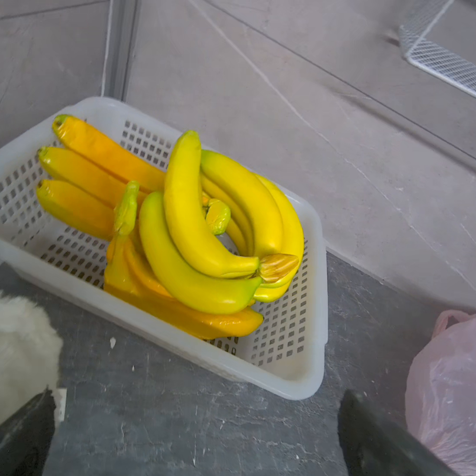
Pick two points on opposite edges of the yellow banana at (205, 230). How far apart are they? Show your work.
Actual span ≈ 13.1 cm
Edge pixels: (170, 158), (228, 278)
Span in the image = √((228 - 170)² + (278 - 158)²) = 133 px
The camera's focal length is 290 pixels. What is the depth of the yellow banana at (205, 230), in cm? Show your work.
Depth = focal length · actual span / span in the image = 290 · 13.1 / 133 = 28.6 cm
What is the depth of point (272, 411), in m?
0.326
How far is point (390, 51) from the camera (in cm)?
37.5
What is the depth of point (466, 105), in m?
0.381
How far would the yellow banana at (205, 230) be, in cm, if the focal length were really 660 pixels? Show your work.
Depth = focal length · actual span / span in the image = 660 · 13.1 / 133 = 65.0 cm
